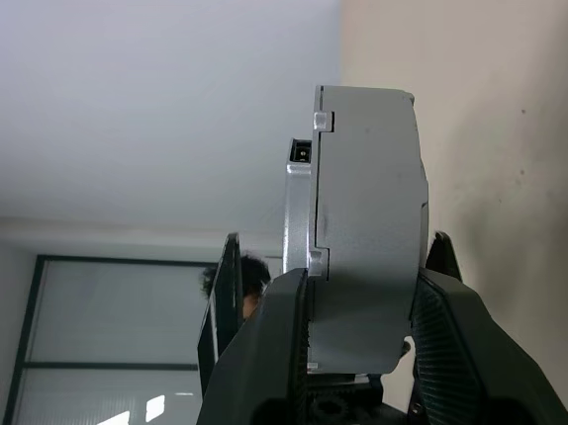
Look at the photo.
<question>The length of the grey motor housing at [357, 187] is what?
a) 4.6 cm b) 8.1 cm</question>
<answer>b</answer>
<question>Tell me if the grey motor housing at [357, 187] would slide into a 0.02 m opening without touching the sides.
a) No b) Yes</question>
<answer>a</answer>
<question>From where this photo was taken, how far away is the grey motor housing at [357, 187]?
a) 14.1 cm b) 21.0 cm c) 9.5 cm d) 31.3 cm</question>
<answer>c</answer>
